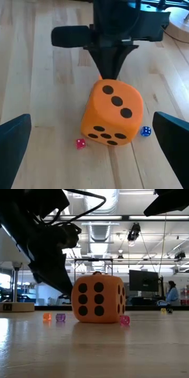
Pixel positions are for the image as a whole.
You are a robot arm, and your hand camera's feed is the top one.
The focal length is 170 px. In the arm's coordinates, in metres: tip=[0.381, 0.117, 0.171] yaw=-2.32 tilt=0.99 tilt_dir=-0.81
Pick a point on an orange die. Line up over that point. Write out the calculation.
Orange die: at (112, 112)
Going straight down, the gripper lands at: (76, 176)
Gap right in the image ≈ 0.044 m
Gap up in the image ≈ 0.068 m
Image right, in the arm's axes = (cos(yaw), sin(yaw)) = (cos(-2.32), sin(-2.32)) = (-0.681, -0.732)
Image up, in the arm's axes = (-sin(yaw), cos(yaw)) = (0.732, -0.681)
Move = gap right × image right + gap up × image up = 0.044 × (-0.681, -0.732) + 0.068 × (0.732, -0.681) = (0.020, -0.079) m
New position = tip + move = (0.381, 0.117) + (0.020, -0.079) = (0.401, 0.038) m
Length of the move = √(0.020² + (-0.079)²) = 0.081 m
Lined up before the move (within 0.02 m)? 0.081 ≥ 0.02, so no
